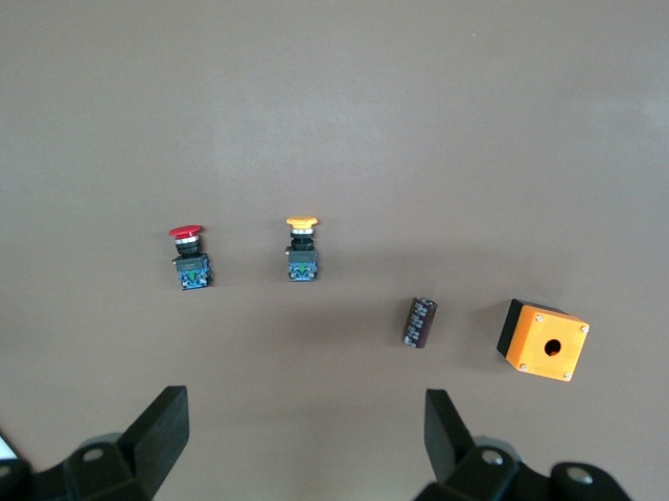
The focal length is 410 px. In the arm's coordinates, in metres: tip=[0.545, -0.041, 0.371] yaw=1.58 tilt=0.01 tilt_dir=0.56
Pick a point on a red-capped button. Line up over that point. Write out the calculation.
Red-capped button: at (184, 232)
Where the gripper would land: (323, 261)
Gap right in the picture ≈ -0.169 m
Gap up in the picture ≈ 0.045 m
Picture right, in the arm's axes = (cos(yaw), sin(yaw)) = (cos(1.58), sin(1.58)) = (-0.009, 1.000)
Picture up, in the arm's axes = (-sin(yaw), cos(yaw)) = (-1.000, -0.009)
Move = gap right × picture right + gap up × picture up = -0.169 × (-0.009, 1.000) + 0.045 × (-1.000, -0.009) = (-0.043, -0.169) m
New position = tip + move = (0.545, -0.041) + (-0.043, -0.169) = (0.502, -0.210) m
Length of the move = √((-0.043)² + (-0.169)²) = 0.174 m
Lined up before the move (within 0.02 m)? 0.174 ≥ 0.02, so no
